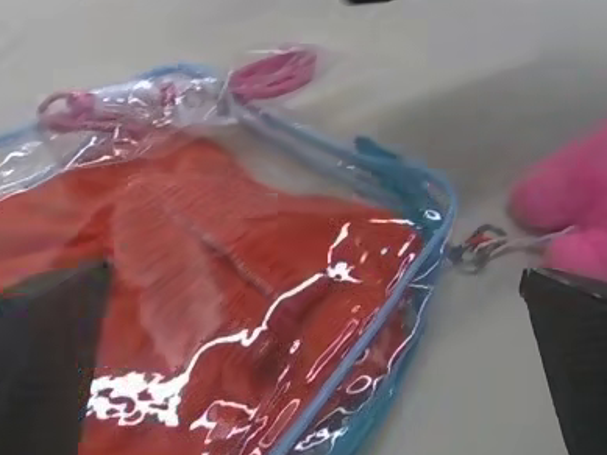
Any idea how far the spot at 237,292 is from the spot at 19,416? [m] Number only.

0.17

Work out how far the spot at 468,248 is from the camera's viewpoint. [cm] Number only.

28

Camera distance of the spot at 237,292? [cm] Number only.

24

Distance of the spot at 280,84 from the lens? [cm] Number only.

35

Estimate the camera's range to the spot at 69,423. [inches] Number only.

3

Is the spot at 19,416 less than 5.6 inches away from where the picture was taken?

Yes.

